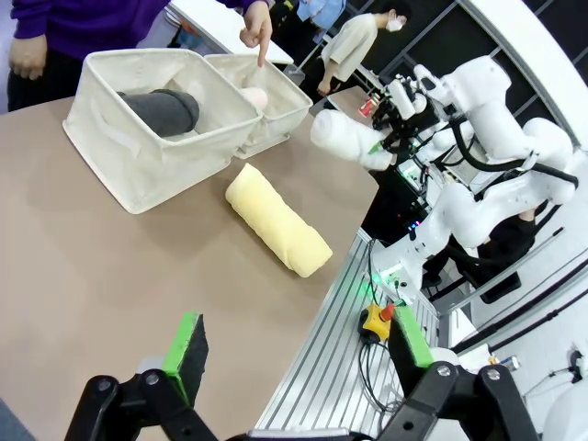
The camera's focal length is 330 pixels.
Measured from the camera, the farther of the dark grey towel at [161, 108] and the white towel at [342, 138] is the white towel.
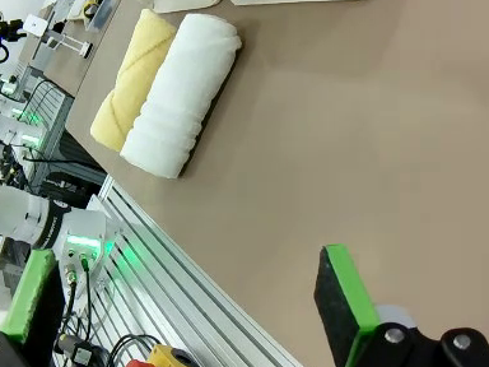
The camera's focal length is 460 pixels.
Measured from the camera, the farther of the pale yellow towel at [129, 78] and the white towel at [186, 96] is the pale yellow towel.
